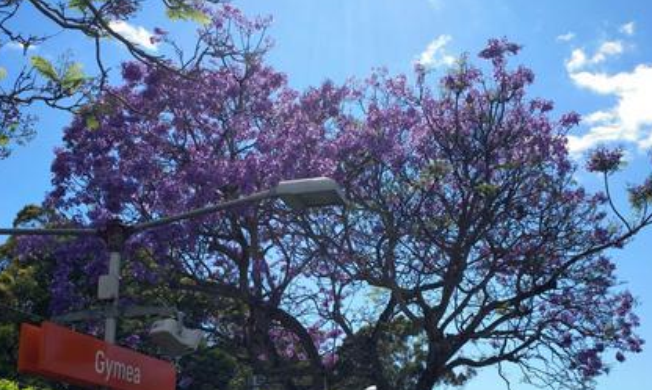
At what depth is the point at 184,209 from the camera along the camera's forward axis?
1536 cm

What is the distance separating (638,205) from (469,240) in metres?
3.21

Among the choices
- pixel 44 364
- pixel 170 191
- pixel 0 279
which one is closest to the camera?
pixel 44 364

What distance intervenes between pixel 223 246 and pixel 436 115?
4.81 meters

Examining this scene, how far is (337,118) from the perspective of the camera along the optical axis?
1749 centimetres

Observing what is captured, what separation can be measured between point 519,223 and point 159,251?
22.4 feet

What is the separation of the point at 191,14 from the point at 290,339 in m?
12.6

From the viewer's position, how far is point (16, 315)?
28523 mm

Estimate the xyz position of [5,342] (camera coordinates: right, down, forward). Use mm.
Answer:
(-9826, 4517, 27692)

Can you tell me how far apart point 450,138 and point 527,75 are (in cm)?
185

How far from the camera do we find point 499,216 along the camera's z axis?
676 inches

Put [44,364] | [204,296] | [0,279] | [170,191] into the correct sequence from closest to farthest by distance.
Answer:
[44,364] < [170,191] < [204,296] < [0,279]

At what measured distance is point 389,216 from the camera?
16638mm

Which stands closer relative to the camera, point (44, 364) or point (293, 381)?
point (44, 364)

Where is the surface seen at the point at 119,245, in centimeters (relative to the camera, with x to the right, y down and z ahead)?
(-228, 55, 1000)

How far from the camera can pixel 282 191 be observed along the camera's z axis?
980 cm

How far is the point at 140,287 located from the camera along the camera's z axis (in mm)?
17176

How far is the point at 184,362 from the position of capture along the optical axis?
94.7 feet

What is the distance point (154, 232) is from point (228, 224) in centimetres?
165

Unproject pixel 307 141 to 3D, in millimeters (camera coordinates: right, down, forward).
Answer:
(-319, -942, 16047)

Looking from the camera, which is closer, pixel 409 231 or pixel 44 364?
pixel 44 364

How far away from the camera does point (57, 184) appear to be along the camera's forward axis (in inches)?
656

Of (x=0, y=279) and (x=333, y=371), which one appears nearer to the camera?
(x=333, y=371)
